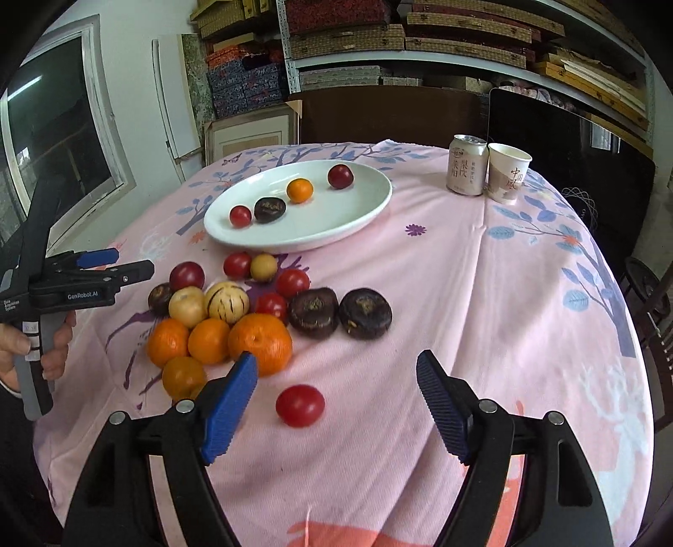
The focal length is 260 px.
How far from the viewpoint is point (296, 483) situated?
0.125m

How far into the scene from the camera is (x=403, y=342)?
19.4cm

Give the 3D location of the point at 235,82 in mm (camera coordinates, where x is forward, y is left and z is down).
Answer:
(1072, 600, -1193)

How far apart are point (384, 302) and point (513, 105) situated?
1041mm

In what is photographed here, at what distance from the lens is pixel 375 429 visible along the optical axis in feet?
0.486

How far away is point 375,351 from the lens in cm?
19.1

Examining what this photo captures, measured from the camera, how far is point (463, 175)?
0.334 meters

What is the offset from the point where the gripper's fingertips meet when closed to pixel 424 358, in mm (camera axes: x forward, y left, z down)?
(-24, -36, -5)

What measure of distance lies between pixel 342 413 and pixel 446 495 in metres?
0.090

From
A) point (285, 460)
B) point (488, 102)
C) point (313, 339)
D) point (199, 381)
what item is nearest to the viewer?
point (285, 460)

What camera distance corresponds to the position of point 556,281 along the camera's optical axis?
0.662 ft

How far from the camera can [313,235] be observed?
0.787ft

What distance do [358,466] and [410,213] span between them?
0.294m

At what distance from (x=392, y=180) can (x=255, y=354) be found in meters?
0.359

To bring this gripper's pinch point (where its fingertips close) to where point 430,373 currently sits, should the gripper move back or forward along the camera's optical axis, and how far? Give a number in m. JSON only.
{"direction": "back", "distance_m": 0.032}

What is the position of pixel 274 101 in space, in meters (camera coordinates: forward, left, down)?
(1.119, 0.347, -1.011)

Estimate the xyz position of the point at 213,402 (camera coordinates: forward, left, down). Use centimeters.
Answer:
(7.4, 4.2, 3.9)

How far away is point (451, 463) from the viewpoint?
123 mm

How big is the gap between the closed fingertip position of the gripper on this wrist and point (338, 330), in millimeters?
80

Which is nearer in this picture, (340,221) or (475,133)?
(340,221)

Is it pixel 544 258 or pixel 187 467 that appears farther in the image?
pixel 544 258

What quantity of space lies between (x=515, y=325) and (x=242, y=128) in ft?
4.791

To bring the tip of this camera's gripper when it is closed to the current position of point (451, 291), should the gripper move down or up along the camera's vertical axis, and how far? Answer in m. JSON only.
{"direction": "up", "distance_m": 0.032}

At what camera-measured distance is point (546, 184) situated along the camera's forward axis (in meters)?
0.367

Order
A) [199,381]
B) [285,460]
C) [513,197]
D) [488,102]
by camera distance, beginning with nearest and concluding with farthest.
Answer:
[285,460]
[199,381]
[513,197]
[488,102]

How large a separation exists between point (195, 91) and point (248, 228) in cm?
151.0

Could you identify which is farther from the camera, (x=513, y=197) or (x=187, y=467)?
(x=513, y=197)
